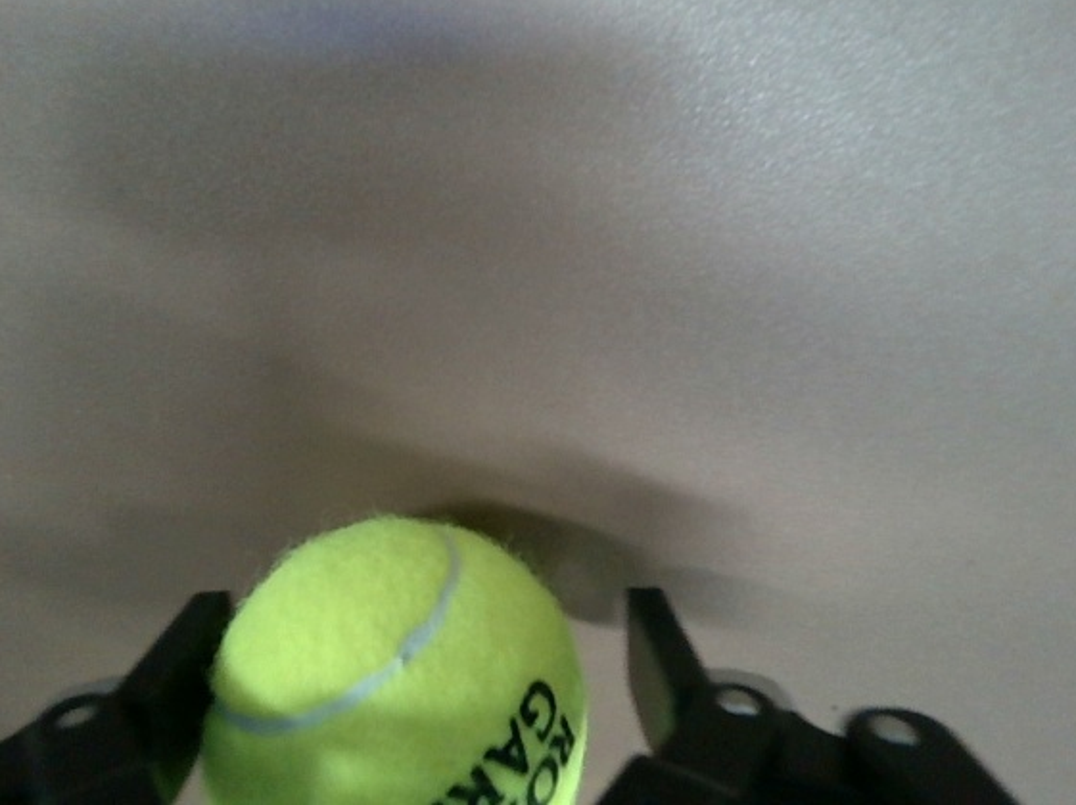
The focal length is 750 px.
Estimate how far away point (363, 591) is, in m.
0.109
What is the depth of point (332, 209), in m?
0.136
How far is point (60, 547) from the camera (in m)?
0.166
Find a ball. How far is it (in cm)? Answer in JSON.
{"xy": [396, 666], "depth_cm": 10.1}
